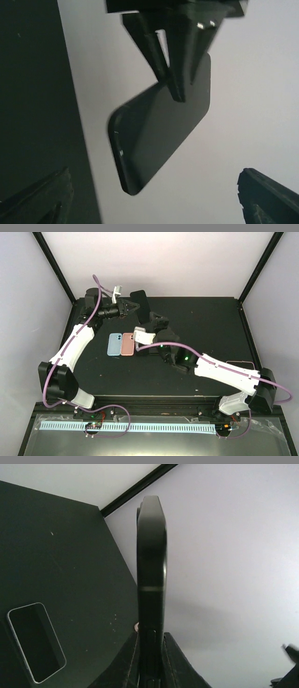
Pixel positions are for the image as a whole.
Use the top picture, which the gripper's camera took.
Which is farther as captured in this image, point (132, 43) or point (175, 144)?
point (132, 43)

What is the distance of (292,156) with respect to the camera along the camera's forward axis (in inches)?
20.48

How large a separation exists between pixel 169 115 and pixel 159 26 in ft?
0.219

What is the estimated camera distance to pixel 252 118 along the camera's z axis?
0.534m

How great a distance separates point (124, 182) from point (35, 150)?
0.385 meters

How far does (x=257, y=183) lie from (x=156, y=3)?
10.8 centimetres

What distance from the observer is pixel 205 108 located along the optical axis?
0.224 m

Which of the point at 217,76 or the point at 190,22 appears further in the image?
the point at 217,76

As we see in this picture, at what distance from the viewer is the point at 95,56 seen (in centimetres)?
61.4

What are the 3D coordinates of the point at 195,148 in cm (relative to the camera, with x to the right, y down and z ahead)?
(13.2, 10.5, 57.5)

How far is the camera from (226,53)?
1.754 ft

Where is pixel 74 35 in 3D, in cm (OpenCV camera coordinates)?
(-23.5, -24.1, 62.3)

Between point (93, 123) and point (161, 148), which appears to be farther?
point (93, 123)

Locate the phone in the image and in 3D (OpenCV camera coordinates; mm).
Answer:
(162, 130), at (10, 13, 151)

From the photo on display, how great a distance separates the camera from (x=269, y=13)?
499 mm

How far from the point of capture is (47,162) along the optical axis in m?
0.464

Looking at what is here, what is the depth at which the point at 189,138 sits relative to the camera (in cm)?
57.5

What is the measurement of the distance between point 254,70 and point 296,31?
0.132 m
